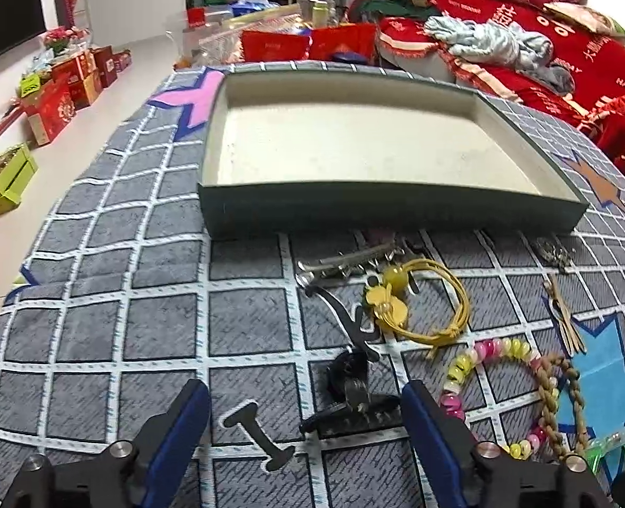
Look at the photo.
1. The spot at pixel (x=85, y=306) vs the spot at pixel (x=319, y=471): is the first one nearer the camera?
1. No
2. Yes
1. No
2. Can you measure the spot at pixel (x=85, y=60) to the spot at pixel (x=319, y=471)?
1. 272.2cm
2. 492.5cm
1. 272.2cm
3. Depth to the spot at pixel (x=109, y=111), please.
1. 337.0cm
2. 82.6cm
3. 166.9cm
3. 166.9cm
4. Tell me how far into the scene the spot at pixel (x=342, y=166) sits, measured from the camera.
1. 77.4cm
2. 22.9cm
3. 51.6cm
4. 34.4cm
2. 22.9cm
